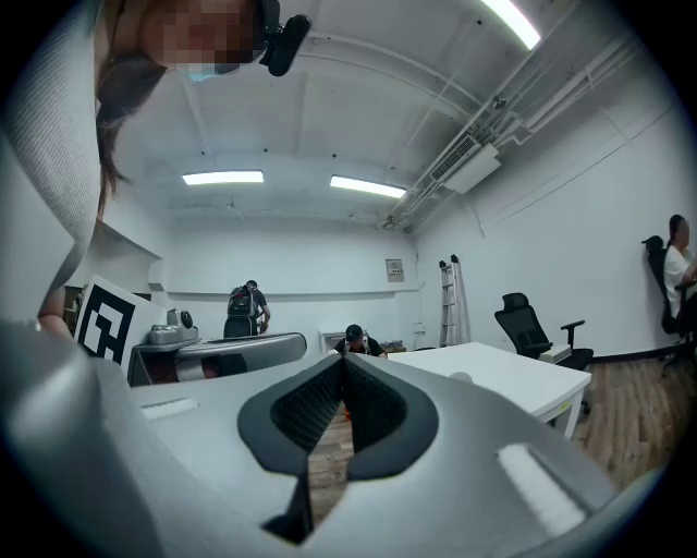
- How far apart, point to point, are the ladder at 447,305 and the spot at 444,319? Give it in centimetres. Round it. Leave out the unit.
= 25
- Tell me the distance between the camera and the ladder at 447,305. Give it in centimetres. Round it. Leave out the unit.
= 257
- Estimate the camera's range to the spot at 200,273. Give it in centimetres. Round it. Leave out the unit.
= 248
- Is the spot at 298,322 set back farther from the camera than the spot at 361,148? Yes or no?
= Yes
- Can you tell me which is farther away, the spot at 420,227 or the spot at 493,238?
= spot at 420,227
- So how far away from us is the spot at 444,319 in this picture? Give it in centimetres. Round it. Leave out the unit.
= 256
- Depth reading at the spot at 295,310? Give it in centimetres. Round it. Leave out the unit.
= 281
